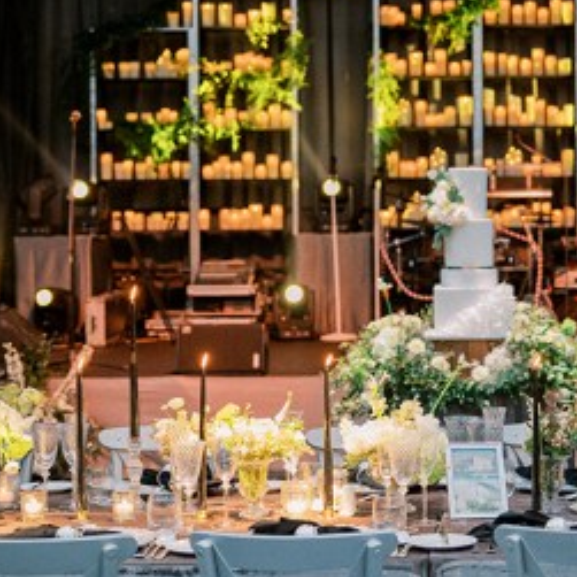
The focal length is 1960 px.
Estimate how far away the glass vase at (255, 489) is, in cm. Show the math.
Edge pixels: (257, 459), (252, 519)
Physical size ≈ 14.6 cm
Size in pixels = √((257 - 252)² + (519 - 459)²) = 60 px
Depth = focal length × physical size / size in pixels = 1960 × 14.6 / 60 = 476.9 cm
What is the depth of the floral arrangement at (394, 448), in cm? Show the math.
Edge pixels: (340, 441), (448, 442)
Physical size ≈ 25.4 cm
Size in pixels = √((448 - 340)² + (442 - 441)²) = 108 px
Depth = focal length × physical size / size in pixels = 1960 × 25.4 / 108 = 461.0 cm
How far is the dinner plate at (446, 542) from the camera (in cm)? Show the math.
Edge pixels: (406, 542), (477, 542)
Physical size ≈ 15.4 cm
Size in pixels = 477 - 406 = 71 px
Depth = focal length × physical size / size in pixels = 1960 × 15.4 / 71 = 425.1 cm
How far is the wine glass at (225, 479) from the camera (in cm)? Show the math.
Edge pixels: (222, 443), (223, 515)
Physical size ≈ 17.2 cm
Size in pixels = √((223 - 222)² + (515 - 443)²) = 72 px
Depth = focal length × physical size / size in pixels = 1960 × 17.2 / 72 = 468.2 cm
